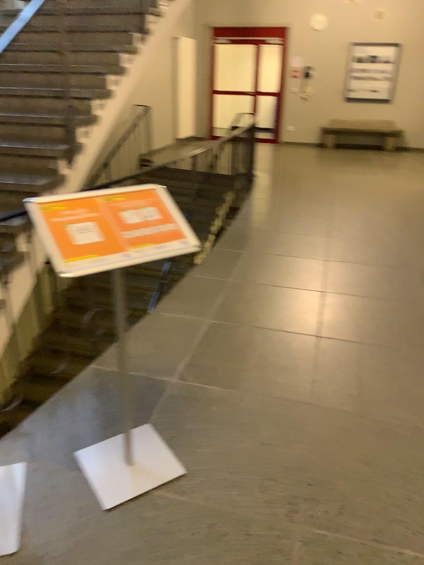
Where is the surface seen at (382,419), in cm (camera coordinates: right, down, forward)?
(78, 65, 213)

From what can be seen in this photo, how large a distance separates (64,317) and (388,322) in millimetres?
1996

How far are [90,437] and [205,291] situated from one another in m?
1.56

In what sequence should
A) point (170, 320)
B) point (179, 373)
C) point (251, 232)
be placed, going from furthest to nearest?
point (251, 232) → point (170, 320) → point (179, 373)

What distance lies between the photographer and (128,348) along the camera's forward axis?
2.63 m

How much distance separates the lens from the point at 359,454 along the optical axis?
193cm

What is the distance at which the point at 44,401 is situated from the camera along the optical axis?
217 centimetres

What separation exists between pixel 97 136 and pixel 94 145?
2.9 inches

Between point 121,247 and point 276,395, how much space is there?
125cm

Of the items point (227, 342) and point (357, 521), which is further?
point (227, 342)

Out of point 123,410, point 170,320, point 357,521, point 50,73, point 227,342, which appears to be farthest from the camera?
point 50,73

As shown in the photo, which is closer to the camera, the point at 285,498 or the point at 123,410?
the point at 285,498

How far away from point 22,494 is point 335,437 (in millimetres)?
1267

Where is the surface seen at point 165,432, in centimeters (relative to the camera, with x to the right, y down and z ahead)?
(-20, 68, 202)

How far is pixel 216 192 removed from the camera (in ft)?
15.3

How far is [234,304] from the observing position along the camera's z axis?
318 cm

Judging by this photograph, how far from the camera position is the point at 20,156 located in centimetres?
301

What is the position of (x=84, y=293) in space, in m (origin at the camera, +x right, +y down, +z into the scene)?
(-0.69, 0.09, 2.54)

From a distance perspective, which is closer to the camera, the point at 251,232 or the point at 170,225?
the point at 170,225

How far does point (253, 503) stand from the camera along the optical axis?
66.7 inches

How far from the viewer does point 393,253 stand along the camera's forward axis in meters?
4.20

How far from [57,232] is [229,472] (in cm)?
113

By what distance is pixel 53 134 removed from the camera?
3.22 meters
